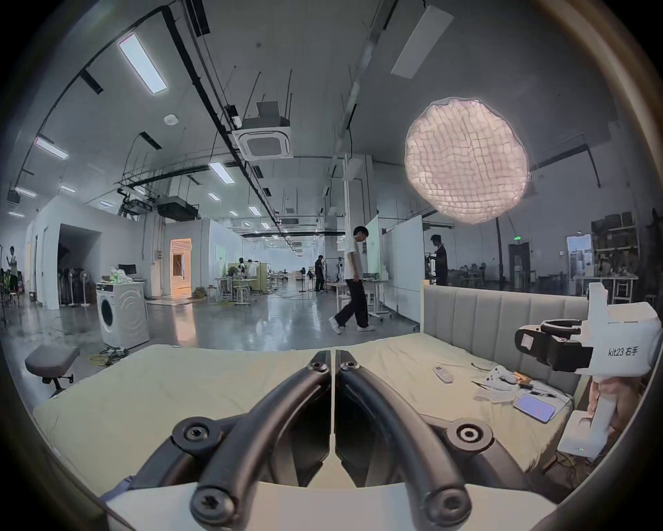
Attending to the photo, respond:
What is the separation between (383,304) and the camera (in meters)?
4.793

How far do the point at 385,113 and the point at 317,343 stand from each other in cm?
556.7

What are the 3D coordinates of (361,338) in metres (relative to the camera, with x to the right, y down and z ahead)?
(0.412, 1.023, 2.650)

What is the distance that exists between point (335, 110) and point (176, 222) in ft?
21.748

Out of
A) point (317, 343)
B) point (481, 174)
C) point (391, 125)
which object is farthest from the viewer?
point (391, 125)

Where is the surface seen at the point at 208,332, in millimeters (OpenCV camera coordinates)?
(-2084, 1122, 2790)

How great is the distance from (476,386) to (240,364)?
1.133 m

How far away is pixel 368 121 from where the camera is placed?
4.494 m

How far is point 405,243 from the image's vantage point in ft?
11.239

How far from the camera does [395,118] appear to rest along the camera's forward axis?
4193mm

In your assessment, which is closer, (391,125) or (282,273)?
(391,125)

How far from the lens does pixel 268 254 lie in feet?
23.299

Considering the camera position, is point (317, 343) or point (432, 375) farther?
point (317, 343)

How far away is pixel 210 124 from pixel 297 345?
5775 millimetres

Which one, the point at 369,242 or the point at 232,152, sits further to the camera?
the point at 369,242

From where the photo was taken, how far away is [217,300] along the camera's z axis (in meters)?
5.607

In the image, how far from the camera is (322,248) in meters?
7.388

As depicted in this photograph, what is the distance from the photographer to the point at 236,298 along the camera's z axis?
5.558 meters

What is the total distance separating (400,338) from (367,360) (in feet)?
1.277

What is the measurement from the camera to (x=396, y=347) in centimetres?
110.5

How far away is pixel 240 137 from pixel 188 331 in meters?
3.497

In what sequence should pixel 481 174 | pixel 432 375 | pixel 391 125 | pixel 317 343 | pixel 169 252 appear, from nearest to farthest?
pixel 432 375
pixel 481 174
pixel 317 343
pixel 391 125
pixel 169 252

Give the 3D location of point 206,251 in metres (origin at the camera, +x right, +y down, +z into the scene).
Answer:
(-4.380, -0.532, 5.959)
